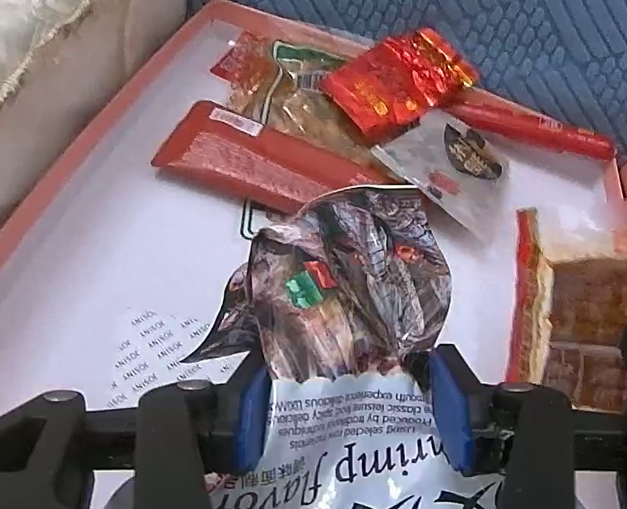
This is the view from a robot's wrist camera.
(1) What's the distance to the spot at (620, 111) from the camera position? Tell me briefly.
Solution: Estimated at 35 cm.
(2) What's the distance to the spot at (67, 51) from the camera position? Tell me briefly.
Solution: Estimated at 22 cm.
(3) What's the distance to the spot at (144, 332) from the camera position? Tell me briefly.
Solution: Estimated at 22 cm.
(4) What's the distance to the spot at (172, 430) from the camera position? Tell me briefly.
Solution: Estimated at 9 cm.
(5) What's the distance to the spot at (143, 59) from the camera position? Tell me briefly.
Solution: Estimated at 31 cm.
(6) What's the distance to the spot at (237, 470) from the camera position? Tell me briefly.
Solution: Estimated at 10 cm.
